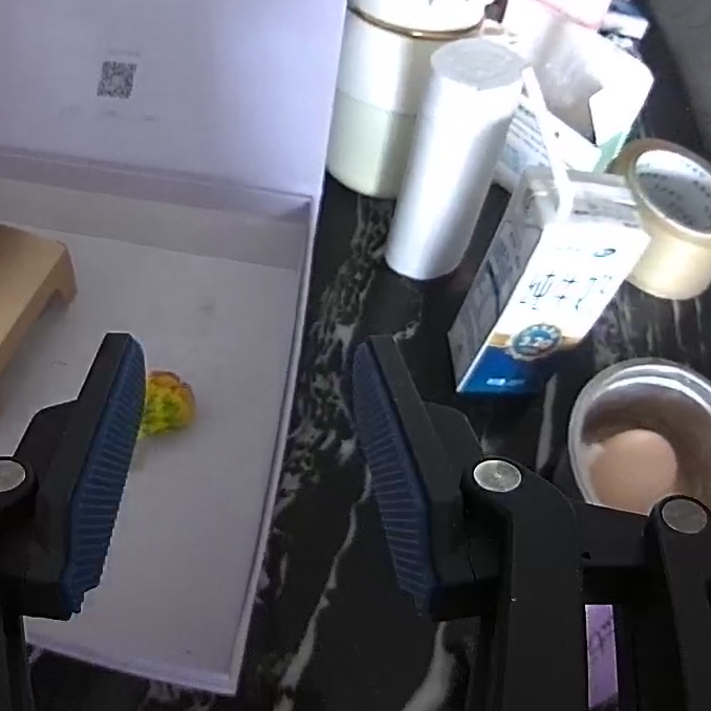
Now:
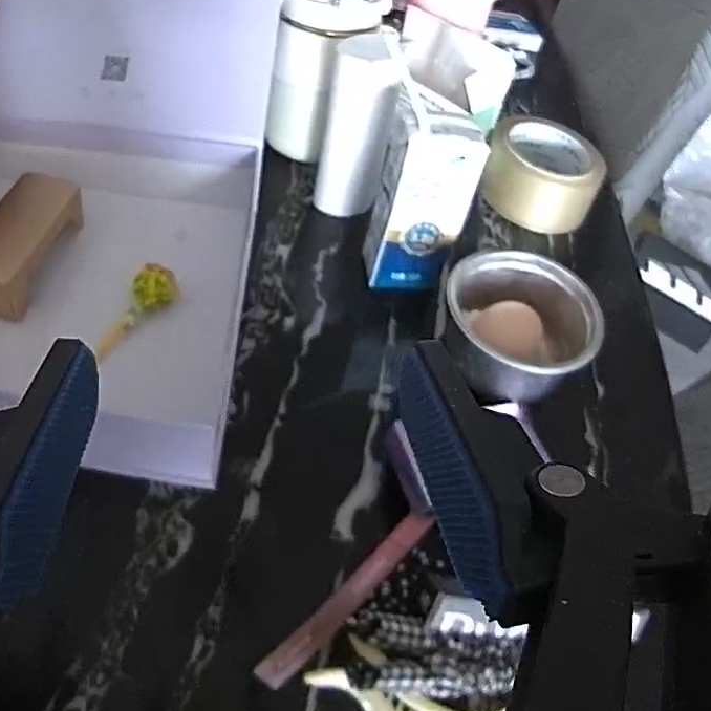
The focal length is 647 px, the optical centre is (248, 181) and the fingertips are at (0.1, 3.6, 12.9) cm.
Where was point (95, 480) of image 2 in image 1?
[80, 672]
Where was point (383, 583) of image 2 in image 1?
out of view
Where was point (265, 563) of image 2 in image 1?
out of view
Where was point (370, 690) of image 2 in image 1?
out of view
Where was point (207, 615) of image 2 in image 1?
out of view
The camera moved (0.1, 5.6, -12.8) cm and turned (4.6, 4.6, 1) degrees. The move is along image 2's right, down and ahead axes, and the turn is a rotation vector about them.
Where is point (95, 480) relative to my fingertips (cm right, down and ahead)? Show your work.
In image 1: (80, 672)
Lens distortion: too large to triangulate
Estimated depth ≈ 30.1 cm
Right of the camera ≈ -7.9 cm
Down from the camera ≈ 15.4 cm
From the fingertips = (right, down, depth) − fingertips = (-7.9, 15.4, 30.1) − (0.1, 3.6, 12.9) = (-8.0, 11.8, 17.2) cm
Would closing now pinch that exact spot? no
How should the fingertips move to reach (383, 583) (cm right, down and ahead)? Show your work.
In image 1: out of view, so can't triangulate
Estimated depth ≈ 25.4 cm
Right of the camera ≈ 6.3 cm
Down from the camera ≈ 18.7 cm
From the fingertips = (right, down, depth) − fingertips = (6.3, 18.7, 25.4) − (0.1, 3.6, 12.9) = (6.2, 15.1, 12.5) cm
Would closing now pinch that exact spot? no
